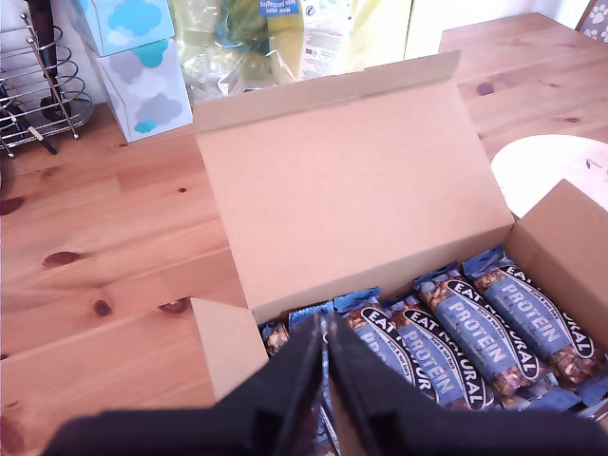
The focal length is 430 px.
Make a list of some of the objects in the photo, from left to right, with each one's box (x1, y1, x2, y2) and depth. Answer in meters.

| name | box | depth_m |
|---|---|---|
| metal wire basket | [0, 13, 94, 158] | 0.599 |
| blue and white box | [65, 0, 175, 56] | 0.504 |
| blue and white box | [86, 38, 193, 142] | 0.568 |
| clear plastic bag | [171, 0, 411, 103] | 0.615 |
| open cardboard box | [193, 53, 608, 399] | 0.337 |
| blue protein bar | [464, 245, 604, 388] | 0.321 |
| white round plate | [491, 135, 608, 218] | 0.522 |

